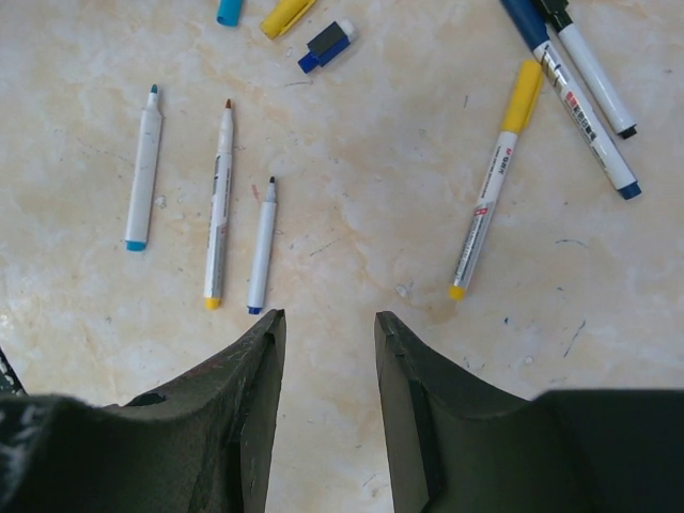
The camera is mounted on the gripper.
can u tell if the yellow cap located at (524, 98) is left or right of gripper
Right
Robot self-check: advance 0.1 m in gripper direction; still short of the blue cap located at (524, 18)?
Yes
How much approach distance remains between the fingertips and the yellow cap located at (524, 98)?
0.140 m
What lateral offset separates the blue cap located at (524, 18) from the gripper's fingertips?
Right: 0.108 m
